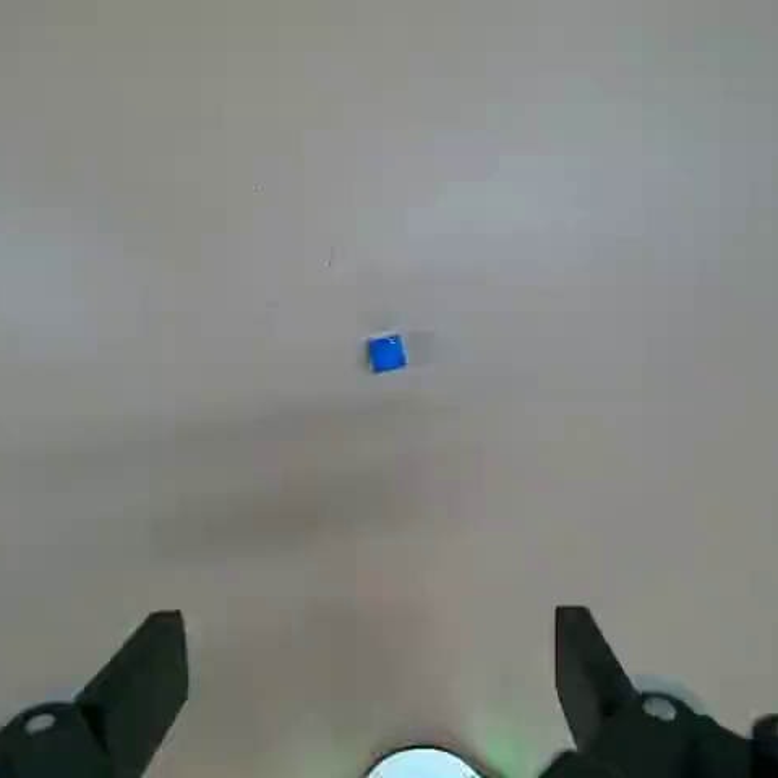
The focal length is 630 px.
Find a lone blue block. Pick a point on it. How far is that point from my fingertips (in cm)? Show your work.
Where the fingertips would meet: at (376, 611), depth ≈ 15.6 cm
Lone blue block: at (386, 352), depth ≈ 63.3 cm
Ahead = object depth - fingertip depth = 63.3 - 15.6 = 47.7 cm
Right of the fingertips ≈ -1.6 cm
Down from the fingertips ≈ -9.4 cm
Distance = sqrt(ahead^2 + right^2 + down^2) = sqrt(47.7^2 + (-1.6)^2 + (-9.4)^2) = 48.6 cm
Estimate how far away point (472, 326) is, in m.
0.649
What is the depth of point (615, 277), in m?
0.639
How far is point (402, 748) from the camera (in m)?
0.715
